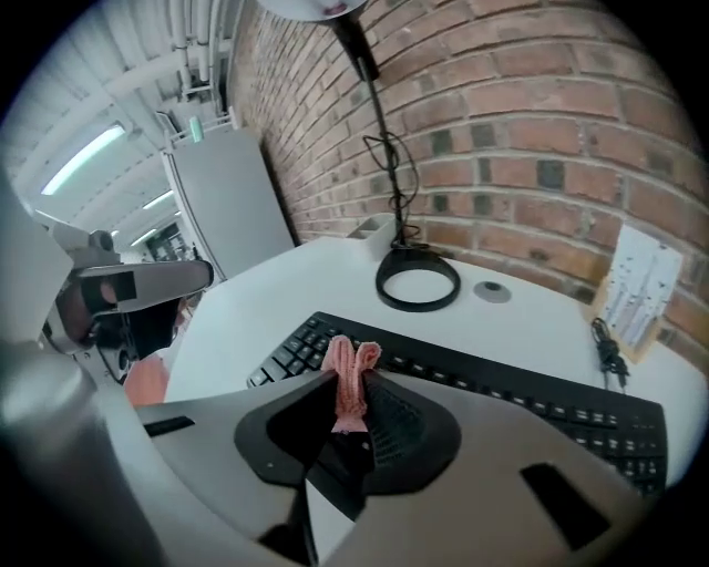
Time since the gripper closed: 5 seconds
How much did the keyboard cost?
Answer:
Can't tell from the photo.
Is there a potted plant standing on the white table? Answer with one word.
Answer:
No
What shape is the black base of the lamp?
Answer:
The lamp's base is a round ring.
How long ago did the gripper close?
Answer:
The gripper closed 5 seconds ago.
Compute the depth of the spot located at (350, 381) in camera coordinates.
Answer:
9.7 cm
